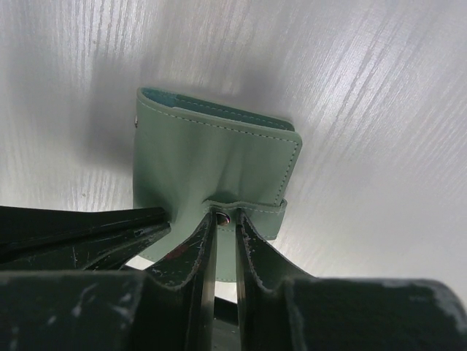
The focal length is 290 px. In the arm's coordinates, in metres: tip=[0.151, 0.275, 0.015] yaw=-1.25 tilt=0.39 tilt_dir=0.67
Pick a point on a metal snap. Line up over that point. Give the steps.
Metal snap: at (222, 219)
Spot straight below the gripper: (228, 206)
Gap right in the picture ~ -0.002 m
Gap up in the picture ~ 0.002 m
Picture right, in the arm's axes = (cos(yaw), sin(yaw)) = (cos(-1.25), sin(-1.25)) = (0.315, -0.949)
Picture up, in the arm's axes = (-sin(yaw), cos(yaw)) = (0.949, 0.315)
Move = gap right * picture right + gap up * picture up = -0.002 * (0.315, -0.949) + 0.002 * (0.949, 0.315) = (0.001, 0.003) m
New position = tip + move = (0.151, 0.275) + (0.001, 0.003) = (0.152, 0.278) m
Distance to move = sqrt(0.001**2 + 0.003**2) = 0.003 m
Already lined up (within 0.02 m)? 0.003 < 0.02, so yes
